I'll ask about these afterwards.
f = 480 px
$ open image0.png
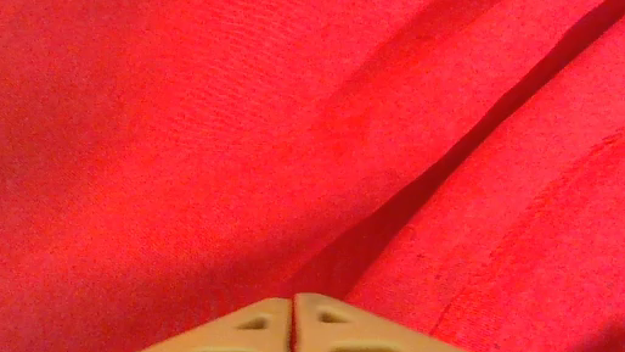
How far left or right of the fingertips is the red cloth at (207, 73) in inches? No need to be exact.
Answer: 1 inch left
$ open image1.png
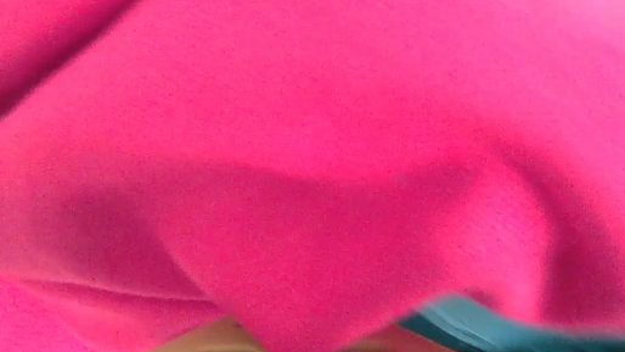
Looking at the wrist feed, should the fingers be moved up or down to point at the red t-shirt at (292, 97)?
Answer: up
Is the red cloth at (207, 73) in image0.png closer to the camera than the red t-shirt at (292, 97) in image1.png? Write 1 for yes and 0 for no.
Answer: 0
